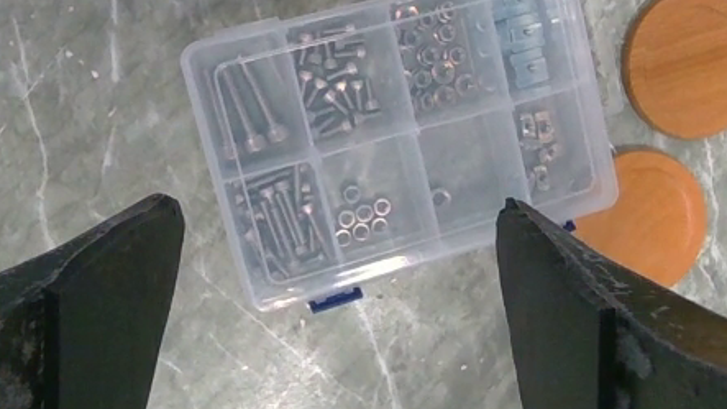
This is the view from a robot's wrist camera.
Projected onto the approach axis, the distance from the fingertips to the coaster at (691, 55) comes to 22 centimetres.
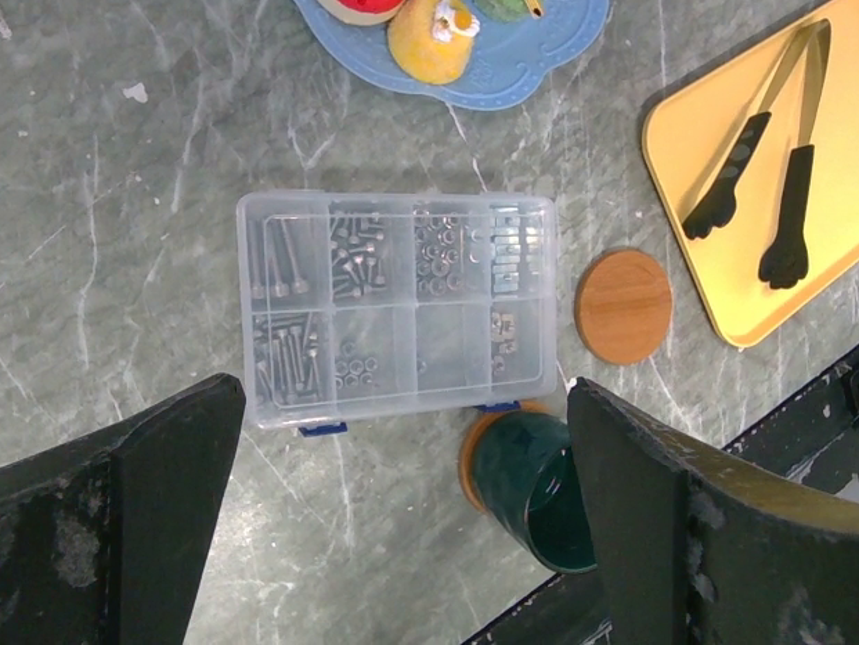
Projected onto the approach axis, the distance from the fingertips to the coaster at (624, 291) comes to 23 centimetres.
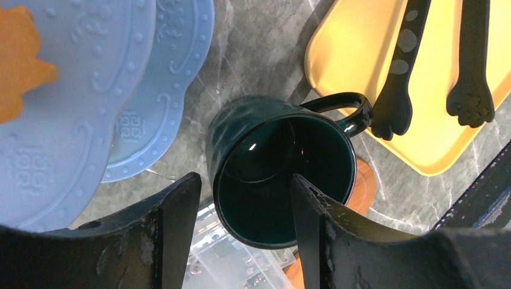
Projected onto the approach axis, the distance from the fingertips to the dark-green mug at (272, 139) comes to 6 centimetres.
